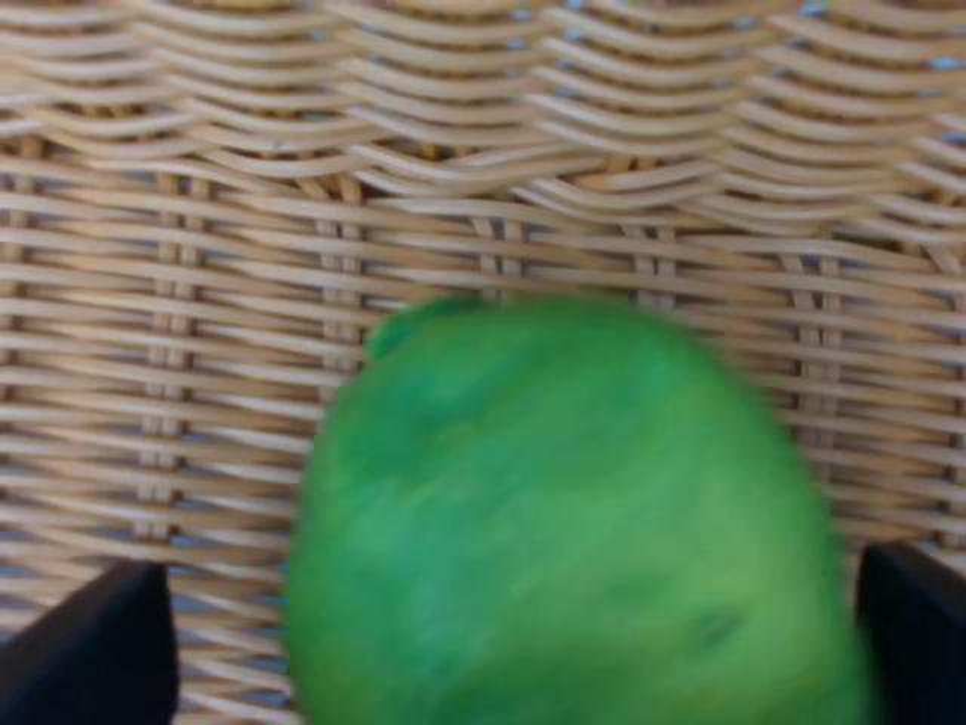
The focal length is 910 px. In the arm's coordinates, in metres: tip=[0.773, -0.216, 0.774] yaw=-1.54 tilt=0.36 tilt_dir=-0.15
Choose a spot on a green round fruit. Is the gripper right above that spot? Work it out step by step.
Green round fruit: pixel (572, 514)
Where the gripper would land: (516, 602)
Gap right in the image ≈ 0.004 m
Gap up in the image ≈ 0.017 m
Image right, in the arm's axes = (cos(yaw), sin(yaw)) = (cos(-1.54), sin(-1.54)) = (0.031, -1.000)
Image up, in the arm's axes = (-sin(yaw), cos(yaw)) = (1.000, 0.031)
Move = gap right × image right + gap up × image up = 0.004 × (0.031, -1.000) + 0.017 × (1.000, 0.031) = (0.017, -0.003) m
Goal = tip + move = (0.773, -0.216) + (0.017, -0.003) = (0.790, -0.219) m
Length of the move = √(0.017² + (-0.003)²) = 0.017 m
Lined up (within 0.02 m)? 0.017 < 0.02, so yes
